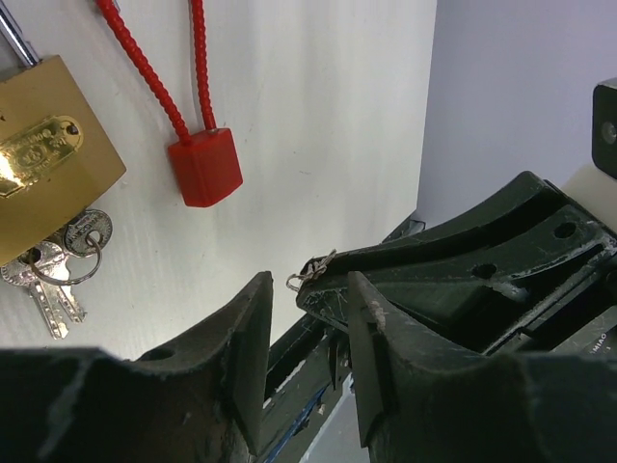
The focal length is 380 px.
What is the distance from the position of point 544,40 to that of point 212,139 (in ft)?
1.91

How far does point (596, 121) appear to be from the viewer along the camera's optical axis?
162 mm

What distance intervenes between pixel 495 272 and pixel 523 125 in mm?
540

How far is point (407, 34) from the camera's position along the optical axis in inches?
17.94

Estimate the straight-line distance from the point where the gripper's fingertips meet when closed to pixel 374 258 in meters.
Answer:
0.04

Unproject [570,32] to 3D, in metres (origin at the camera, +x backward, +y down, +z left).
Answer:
(-0.529, -0.282, -0.363)

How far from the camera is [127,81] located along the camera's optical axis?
0.15 metres

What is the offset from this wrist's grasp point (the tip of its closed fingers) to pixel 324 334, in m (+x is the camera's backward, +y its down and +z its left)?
(-0.235, 0.086, -0.012)

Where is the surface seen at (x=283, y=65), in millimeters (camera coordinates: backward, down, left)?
(-247, -109, 20)

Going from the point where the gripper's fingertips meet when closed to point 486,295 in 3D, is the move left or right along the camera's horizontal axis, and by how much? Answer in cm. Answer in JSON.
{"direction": "right", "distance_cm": 7.6}

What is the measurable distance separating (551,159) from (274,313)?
0.53 meters

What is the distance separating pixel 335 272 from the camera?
17.9 centimetres

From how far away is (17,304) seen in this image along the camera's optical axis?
5.24 inches

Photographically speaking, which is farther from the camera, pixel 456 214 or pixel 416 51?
pixel 456 214

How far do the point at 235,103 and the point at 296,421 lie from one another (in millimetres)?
289

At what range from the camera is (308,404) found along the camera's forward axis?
0.37 meters

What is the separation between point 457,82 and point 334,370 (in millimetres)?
498

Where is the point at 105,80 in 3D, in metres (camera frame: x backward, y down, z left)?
(-0.147, -0.059, 0.082)

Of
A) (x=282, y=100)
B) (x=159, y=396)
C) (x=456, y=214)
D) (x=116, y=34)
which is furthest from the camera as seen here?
(x=456, y=214)

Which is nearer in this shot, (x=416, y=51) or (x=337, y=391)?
(x=337, y=391)

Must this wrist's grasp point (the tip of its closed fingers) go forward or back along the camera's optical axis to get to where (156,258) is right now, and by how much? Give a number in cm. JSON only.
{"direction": "forward", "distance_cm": 3.5}

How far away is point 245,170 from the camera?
0.23m

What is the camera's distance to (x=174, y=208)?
0.19m

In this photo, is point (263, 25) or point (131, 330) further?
point (263, 25)

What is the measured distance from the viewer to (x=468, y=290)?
160 millimetres

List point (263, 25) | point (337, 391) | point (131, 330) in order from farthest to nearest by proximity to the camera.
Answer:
point (337, 391) → point (263, 25) → point (131, 330)

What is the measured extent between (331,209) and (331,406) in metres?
0.23
